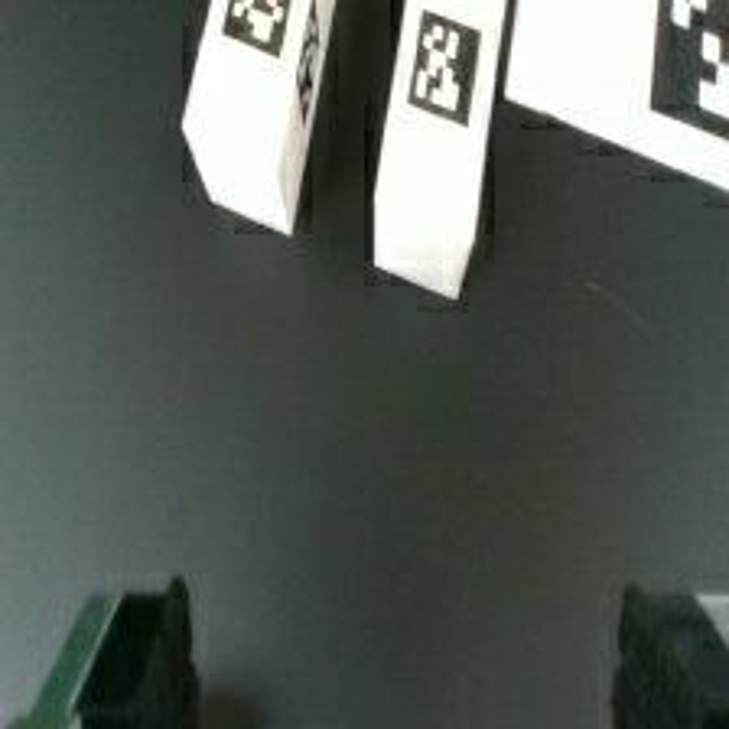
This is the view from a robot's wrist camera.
From where the picture was taken, the surface at (343, 284) is about 7.2 inches away.
The distance of the surface at (564, 320) from the surface at (493, 574) is about 2.2 inches.
The camera sees the surface at (626, 297) at a depth of 7.2 inches.
The depth of the surface at (564, 320) is 7.1 inches.
The vector from the surface at (626, 297) to the surface at (320, 431) has a length of 4.4 inches.
Measured from the camera, the surface at (493, 574) is 6.6 inches away.
Along the camera's viewing axis, the surface at (40, 571) is 6.6 inches out.
